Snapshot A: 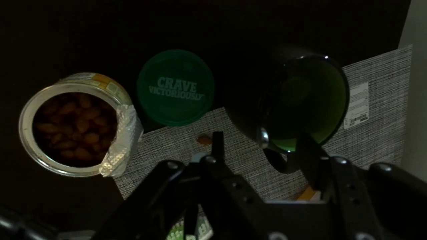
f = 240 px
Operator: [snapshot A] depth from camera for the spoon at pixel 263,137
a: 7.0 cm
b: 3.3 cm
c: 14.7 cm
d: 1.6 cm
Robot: c
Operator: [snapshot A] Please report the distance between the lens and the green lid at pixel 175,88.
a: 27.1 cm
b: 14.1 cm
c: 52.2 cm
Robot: a
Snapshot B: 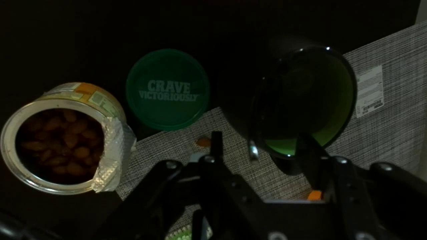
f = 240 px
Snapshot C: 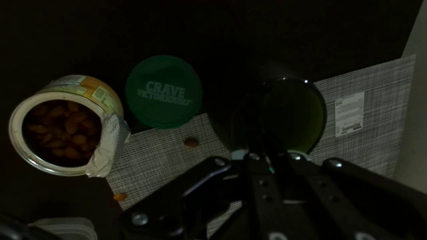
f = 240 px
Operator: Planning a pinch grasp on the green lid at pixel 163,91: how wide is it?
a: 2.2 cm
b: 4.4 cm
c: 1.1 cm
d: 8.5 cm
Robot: d
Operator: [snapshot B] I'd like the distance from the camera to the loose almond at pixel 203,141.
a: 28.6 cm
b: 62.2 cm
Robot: a
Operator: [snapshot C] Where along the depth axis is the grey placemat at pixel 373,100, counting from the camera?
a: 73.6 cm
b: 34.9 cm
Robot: b
